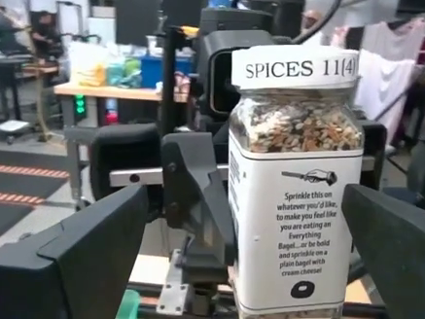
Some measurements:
The planar move that aligns the end effector with the jar @ (292, 192) is 1.5 centimeters right and 0.5 centimeters up.
The distance from the camera to the jar @ (292, 192) is 10.6 centimeters.
